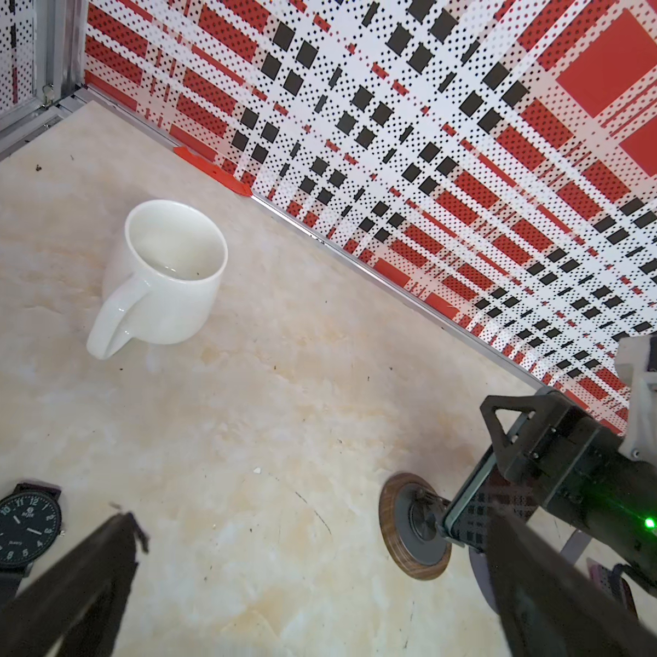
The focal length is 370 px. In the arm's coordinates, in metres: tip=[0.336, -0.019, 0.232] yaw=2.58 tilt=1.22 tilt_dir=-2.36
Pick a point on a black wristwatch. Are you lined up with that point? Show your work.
Black wristwatch: pixel (19, 526)
Where the gripper would land if lowered straight down: (136, 604)
Error right in the picture ≈ -0.079 m
Error up in the picture ≈ 0.033 m
Picture right, in the arm's axes = (cos(yaw), sin(yaw)) = (cos(2.58), sin(2.58)) = (-0.846, 0.533)
Picture up, in the arm's axes = (-sin(yaw), cos(yaw)) = (-0.533, -0.846)
Move = error right × picture right + error up × picture up = -0.079 × (-0.846, 0.533) + 0.033 × (-0.533, -0.846) = (0.049, -0.070) m
Goal = tip + move = (0.336, -0.019) + (0.049, -0.070) = (0.385, -0.089) m
Length of the move = √(0.049² + (-0.070)²) = 0.085 m
Lined up (within 0.02 m)? 0.085 ≥ 0.02, so no
